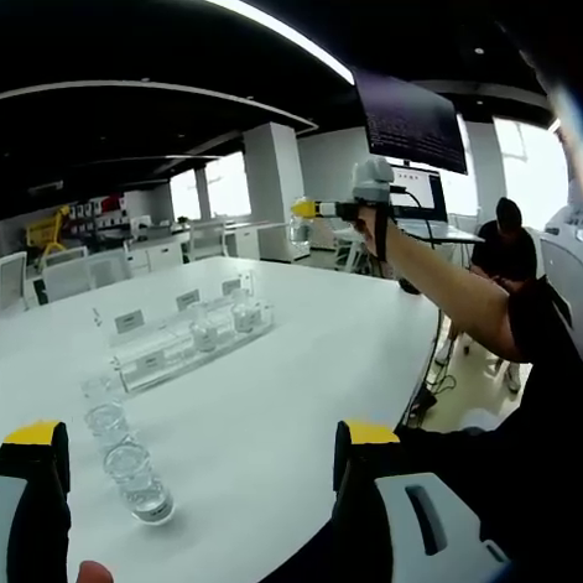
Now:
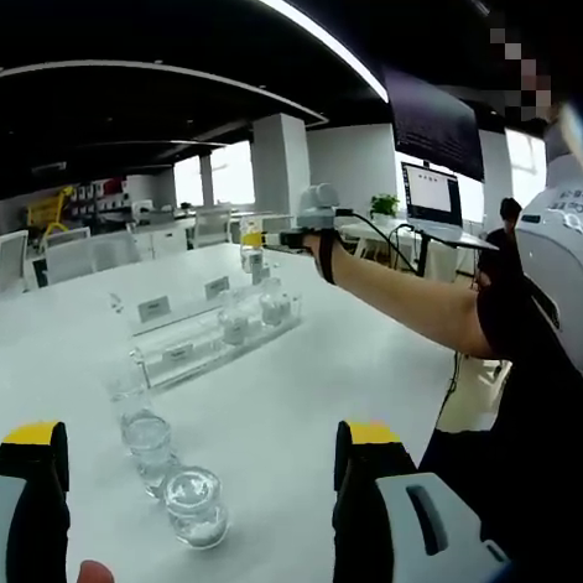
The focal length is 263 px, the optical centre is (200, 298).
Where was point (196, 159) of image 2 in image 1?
[191, 172]
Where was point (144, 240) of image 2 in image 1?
[140, 257]
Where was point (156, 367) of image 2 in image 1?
[133, 373]
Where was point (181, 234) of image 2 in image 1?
[177, 249]
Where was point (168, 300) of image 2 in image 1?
[142, 313]
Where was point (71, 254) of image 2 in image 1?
[69, 273]
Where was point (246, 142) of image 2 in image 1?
[239, 154]
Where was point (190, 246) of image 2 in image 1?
[185, 260]
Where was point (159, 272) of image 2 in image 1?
[149, 288]
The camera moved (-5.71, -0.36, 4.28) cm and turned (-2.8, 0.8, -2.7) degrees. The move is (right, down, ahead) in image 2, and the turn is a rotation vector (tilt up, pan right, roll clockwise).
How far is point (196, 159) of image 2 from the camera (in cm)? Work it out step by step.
In image 1: (191, 172)
Lens distortion: too large to triangulate
Depth ≈ 555.8 cm
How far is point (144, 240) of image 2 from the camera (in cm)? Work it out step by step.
In image 1: (140, 257)
Lens distortion: small
Corrected for the turn = (140, 257) rotated by (2.8, -0.8, 2.7) degrees = (138, 241)
Shift in x = 138 - 144 = -6 px, too small to triangulate
Depth ≈ 253.8 cm
